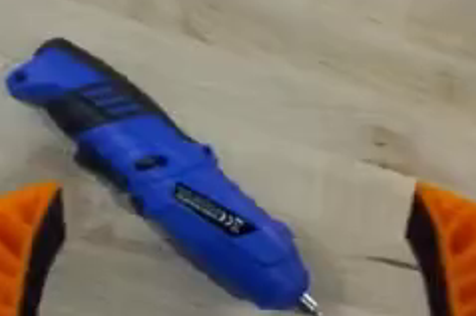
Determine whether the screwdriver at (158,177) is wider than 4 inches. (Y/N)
N

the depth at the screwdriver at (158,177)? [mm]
385 millimeters

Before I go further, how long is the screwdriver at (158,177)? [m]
0.223 meters

